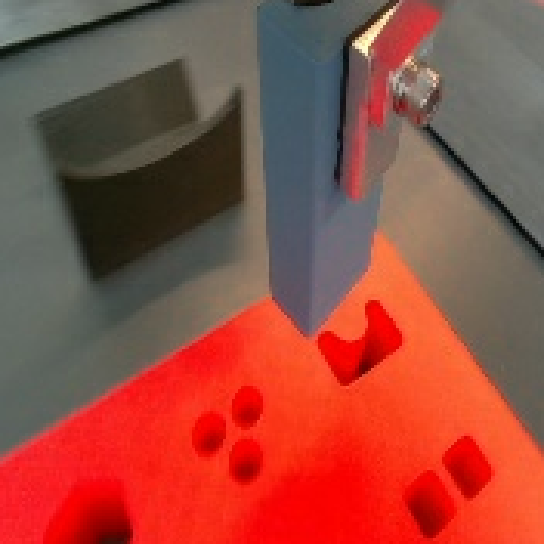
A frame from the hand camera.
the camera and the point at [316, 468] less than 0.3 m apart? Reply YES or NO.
YES

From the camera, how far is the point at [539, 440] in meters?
0.278 m or so.

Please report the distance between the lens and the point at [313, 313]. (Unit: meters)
Roughly 0.185 m from the viewpoint.

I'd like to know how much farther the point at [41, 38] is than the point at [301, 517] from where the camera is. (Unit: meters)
Approximately 0.252 m.

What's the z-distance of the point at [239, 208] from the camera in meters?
It's about 0.366 m away.

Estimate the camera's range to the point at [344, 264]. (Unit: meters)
Looks like 0.183 m.

